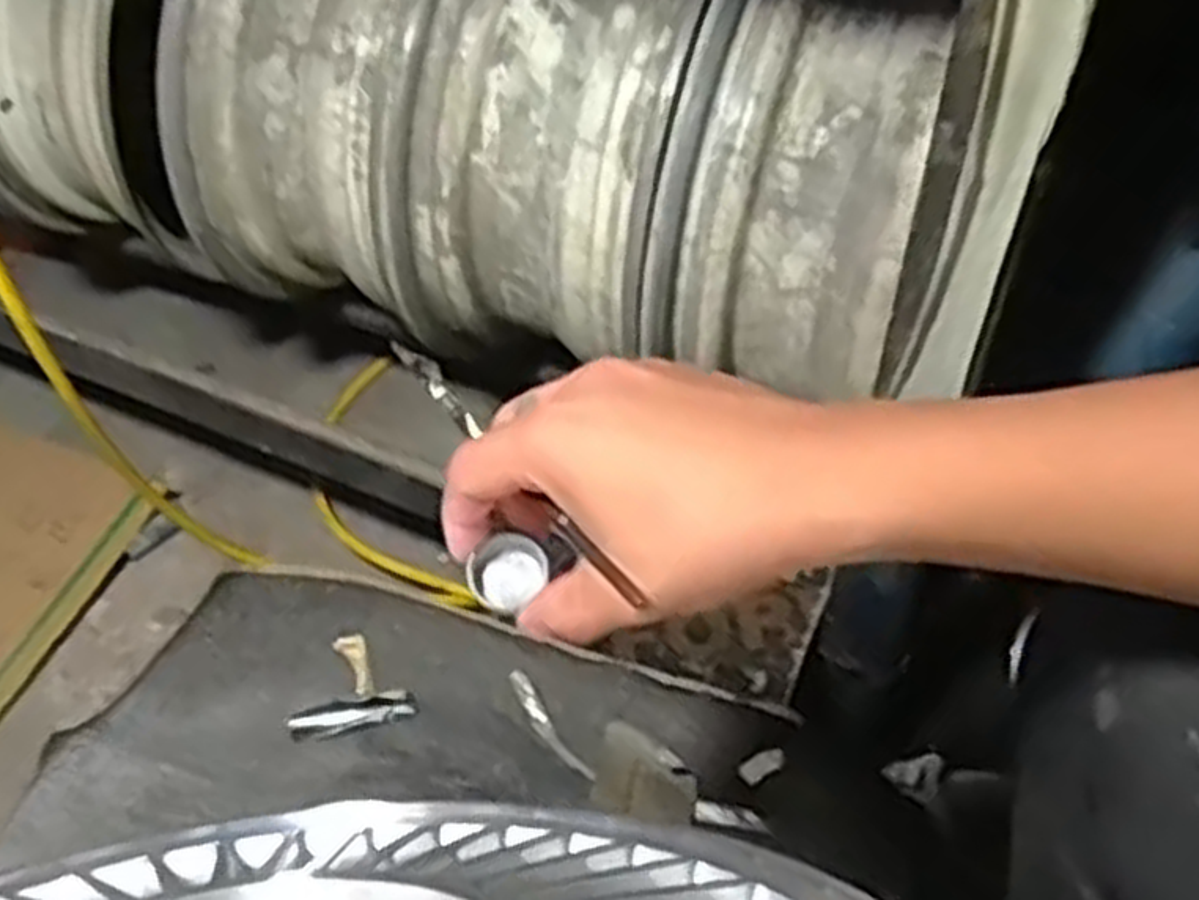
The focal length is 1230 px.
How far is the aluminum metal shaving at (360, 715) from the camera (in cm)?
73.8
